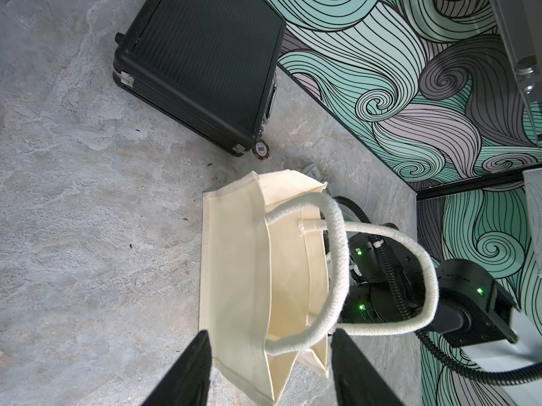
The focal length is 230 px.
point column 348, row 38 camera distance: 0.511 m
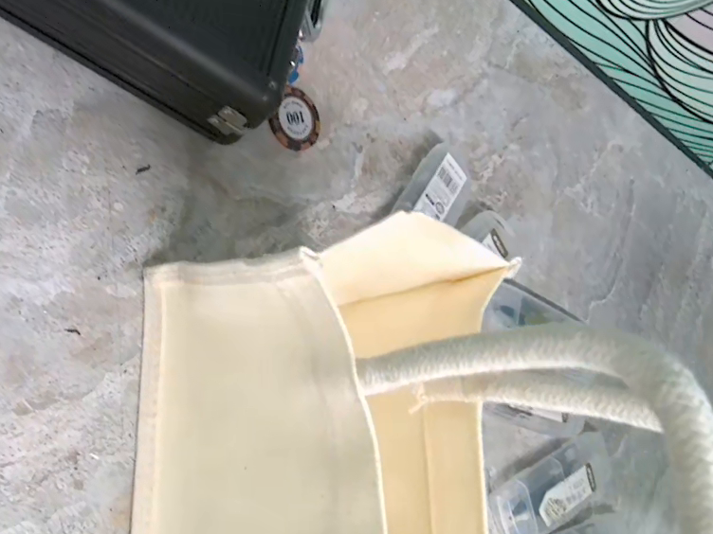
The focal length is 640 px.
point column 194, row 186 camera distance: 0.370 m
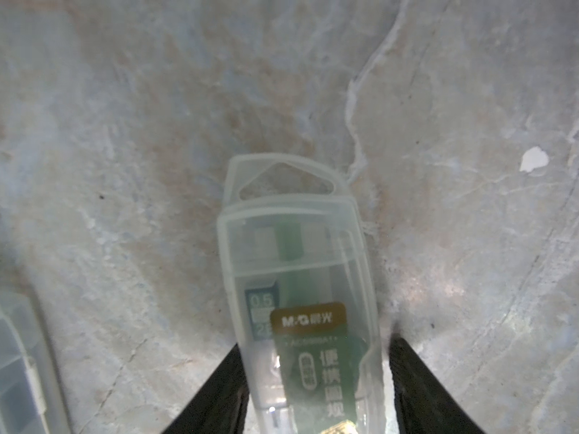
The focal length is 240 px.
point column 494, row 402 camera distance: 0.093 m
